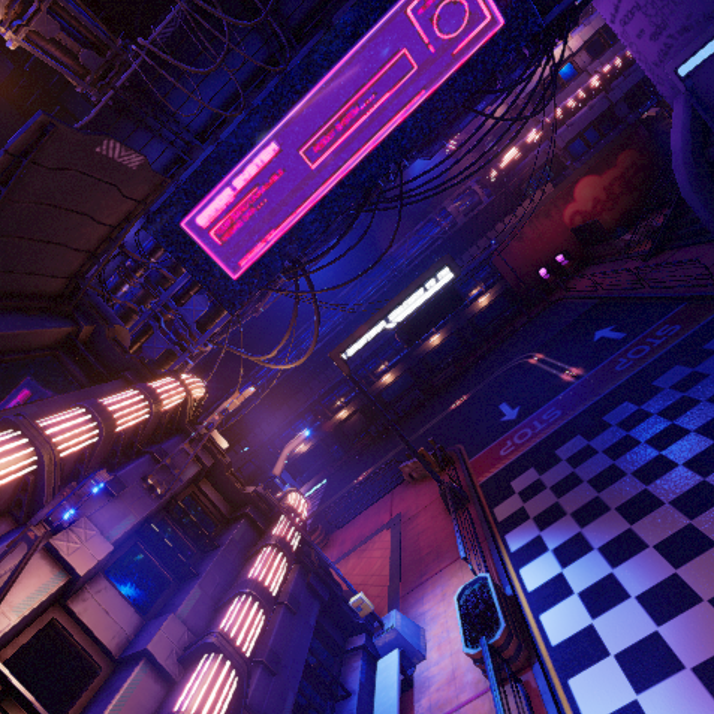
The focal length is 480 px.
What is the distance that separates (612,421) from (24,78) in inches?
3096

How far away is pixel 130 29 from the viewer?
5970 centimetres

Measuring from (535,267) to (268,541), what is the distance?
33973mm

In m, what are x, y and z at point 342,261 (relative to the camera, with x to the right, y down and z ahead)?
(-2.00, -11.95, 61.77)

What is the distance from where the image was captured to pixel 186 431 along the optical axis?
1241 centimetres

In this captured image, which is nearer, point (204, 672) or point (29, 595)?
point (29, 595)

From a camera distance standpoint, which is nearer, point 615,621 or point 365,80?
point 615,621

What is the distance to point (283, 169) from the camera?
1668 cm

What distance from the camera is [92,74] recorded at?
72.2ft

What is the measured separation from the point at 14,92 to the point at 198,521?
76.1m

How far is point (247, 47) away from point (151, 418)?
11.4 metres

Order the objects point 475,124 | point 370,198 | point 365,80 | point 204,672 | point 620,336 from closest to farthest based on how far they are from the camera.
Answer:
point 204,672 → point 365,80 → point 370,198 → point 620,336 → point 475,124

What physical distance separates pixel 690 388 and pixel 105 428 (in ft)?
49.5

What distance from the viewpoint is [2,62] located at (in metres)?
61.4

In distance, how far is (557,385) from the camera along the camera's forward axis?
21114mm

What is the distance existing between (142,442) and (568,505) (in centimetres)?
1116

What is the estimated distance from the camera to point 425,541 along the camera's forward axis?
54.4 ft

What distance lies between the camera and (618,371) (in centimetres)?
1802

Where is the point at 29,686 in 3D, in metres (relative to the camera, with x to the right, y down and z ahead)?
(-4.56, 4.59, 6.24)

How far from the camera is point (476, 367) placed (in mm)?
34987

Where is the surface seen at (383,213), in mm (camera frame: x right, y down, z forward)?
(2567, -13928, 48158)

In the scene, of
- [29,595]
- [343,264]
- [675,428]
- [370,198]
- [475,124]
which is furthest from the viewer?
[343,264]

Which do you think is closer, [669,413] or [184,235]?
[669,413]
